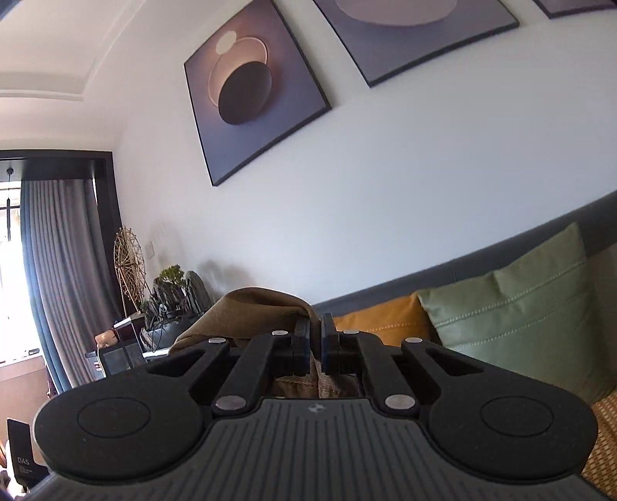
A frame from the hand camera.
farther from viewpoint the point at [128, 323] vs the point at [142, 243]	The point at [142, 243]
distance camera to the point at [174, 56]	118.9 cm
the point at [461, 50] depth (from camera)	62.0 cm
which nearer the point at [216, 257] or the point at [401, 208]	The point at [401, 208]
